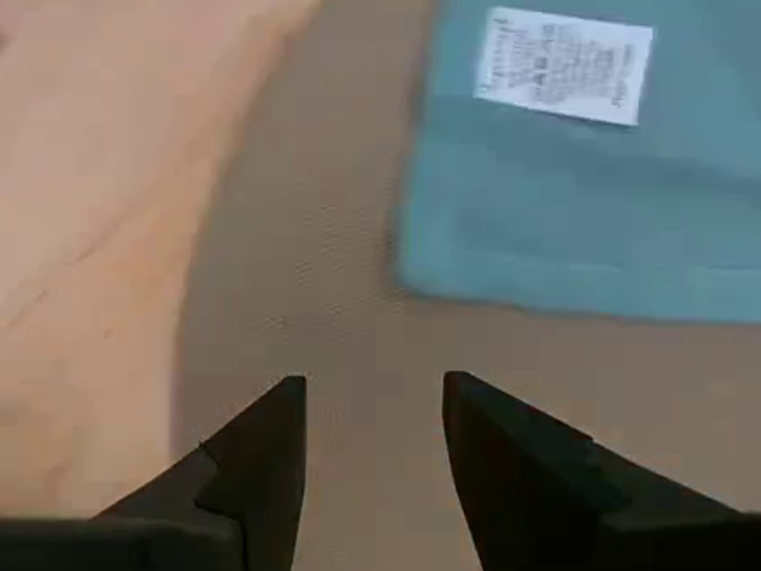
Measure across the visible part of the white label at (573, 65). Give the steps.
Real size ~ 4.4 cm
Endpoints: (482, 50), (644, 77)
Size in the image = sqrt((644 - 482)**2 + (77 - 50)**2) = 164 px
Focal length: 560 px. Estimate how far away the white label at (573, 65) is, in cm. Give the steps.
Distance from the camera = focal length * real size / size in the image = 560 * 4.4 / 164 = 15.0 cm
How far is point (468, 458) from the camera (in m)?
0.089
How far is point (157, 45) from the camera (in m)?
0.146
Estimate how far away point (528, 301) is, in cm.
15.5
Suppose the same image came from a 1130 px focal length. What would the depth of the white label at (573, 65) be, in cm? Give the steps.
Distance from the camera = focal length * real size / size in the image = 1130 * 4.4 / 164 = 30.3 cm
